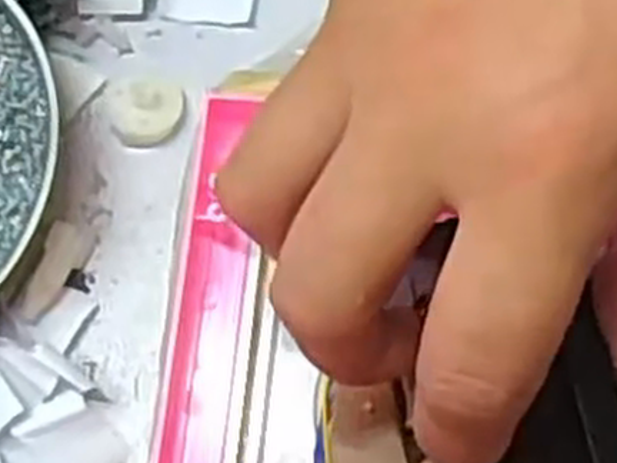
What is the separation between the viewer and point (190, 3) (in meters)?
0.34

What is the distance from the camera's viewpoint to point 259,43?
337 mm

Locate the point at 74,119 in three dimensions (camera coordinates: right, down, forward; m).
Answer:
(-0.070, -0.033, 0.331)

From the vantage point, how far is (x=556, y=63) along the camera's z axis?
0.572 ft

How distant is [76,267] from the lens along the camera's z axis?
0.32m

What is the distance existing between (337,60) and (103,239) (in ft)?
0.46

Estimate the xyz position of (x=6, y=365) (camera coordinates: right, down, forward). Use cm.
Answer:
(-8.1, 3.6, 29.5)

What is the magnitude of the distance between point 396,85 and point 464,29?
0.01 metres

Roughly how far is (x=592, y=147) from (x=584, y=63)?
13 millimetres

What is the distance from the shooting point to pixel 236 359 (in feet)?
0.90

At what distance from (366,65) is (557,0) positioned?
0.110ft

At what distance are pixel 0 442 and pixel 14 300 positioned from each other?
0.04 m

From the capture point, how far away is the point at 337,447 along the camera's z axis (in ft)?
0.85

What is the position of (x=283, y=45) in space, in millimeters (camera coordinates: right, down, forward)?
(-8, -55, 334)

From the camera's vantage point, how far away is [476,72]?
179 millimetres

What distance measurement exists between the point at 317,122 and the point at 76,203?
138mm

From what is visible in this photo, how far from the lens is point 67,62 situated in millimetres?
338

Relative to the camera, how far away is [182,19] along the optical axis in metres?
0.34
